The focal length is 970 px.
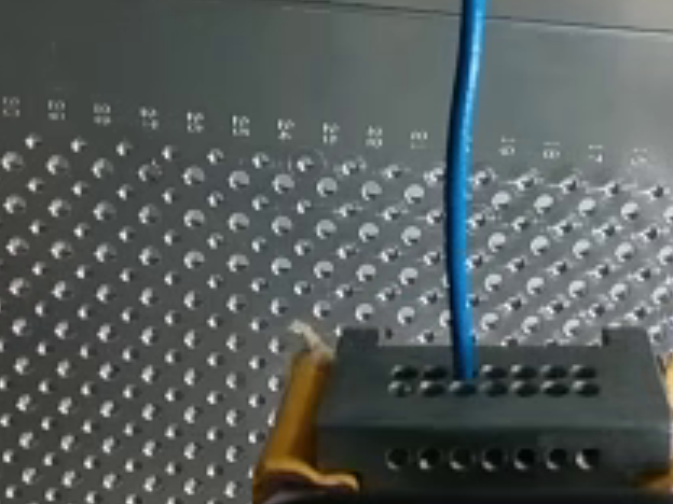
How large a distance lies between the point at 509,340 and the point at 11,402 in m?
0.243

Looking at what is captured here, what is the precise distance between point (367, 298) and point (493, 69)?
0.123 metres

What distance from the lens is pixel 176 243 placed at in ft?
1.529

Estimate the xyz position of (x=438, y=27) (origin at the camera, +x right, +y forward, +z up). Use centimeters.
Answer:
(4.4, 41.9, 9.7)

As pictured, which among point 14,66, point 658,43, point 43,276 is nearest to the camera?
point 658,43

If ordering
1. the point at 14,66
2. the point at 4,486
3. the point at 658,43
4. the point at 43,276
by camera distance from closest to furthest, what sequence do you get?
the point at 658,43
the point at 14,66
the point at 43,276
the point at 4,486

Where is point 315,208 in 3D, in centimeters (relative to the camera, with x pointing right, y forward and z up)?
(-0.9, 45.2, 2.0)

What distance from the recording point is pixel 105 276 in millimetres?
475

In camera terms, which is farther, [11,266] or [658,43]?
[11,266]

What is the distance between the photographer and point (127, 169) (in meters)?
0.458

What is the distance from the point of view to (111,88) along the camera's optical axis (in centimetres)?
44.7

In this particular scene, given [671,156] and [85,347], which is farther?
[85,347]

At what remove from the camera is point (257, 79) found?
0.437 metres

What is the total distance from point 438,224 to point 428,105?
2.31 inches

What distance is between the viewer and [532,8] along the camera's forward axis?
1.351ft

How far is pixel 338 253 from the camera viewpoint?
0.458 m

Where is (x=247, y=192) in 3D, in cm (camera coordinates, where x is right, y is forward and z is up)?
(-4.0, 45.4, 2.7)

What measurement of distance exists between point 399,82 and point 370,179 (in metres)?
0.046

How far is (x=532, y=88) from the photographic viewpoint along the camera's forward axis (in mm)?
422

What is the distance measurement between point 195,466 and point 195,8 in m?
0.223

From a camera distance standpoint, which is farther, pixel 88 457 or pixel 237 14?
pixel 88 457

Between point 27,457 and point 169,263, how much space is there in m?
0.128

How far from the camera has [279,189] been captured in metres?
0.453
